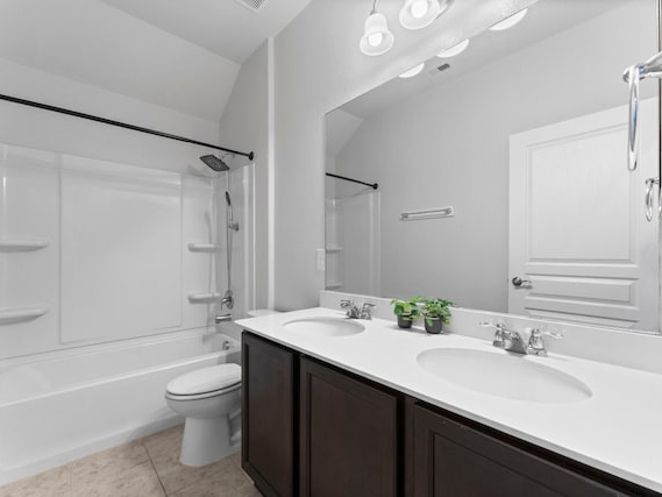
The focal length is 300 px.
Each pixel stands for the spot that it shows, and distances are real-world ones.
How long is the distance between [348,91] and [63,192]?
213cm

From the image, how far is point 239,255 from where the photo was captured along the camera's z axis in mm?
2470

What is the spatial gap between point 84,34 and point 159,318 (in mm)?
2110

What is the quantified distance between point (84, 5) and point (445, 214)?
2553mm

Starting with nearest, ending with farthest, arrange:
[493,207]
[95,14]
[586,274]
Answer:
[586,274] < [493,207] < [95,14]

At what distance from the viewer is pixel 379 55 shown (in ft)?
4.93

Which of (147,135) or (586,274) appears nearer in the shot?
(586,274)

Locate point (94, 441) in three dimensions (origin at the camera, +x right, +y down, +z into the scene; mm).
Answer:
(-1353, 1105, 1678)

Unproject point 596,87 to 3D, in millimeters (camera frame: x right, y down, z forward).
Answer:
(792, -480, 911)

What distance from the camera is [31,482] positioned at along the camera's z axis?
1454mm

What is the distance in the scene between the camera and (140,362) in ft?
7.66

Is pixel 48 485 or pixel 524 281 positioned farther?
pixel 48 485

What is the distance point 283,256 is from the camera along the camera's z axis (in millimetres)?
2093

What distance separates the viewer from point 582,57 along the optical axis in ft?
3.05

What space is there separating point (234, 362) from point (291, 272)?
77cm

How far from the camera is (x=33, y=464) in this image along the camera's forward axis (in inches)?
59.0

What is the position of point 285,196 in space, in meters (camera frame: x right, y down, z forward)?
(-0.32, -0.37, 2.09)

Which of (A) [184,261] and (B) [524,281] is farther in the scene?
(A) [184,261]

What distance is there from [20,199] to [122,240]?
63cm

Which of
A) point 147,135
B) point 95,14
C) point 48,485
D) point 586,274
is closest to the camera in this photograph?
point 586,274

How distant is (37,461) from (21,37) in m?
2.50

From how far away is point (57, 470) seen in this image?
1.54 meters

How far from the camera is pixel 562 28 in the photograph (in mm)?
969
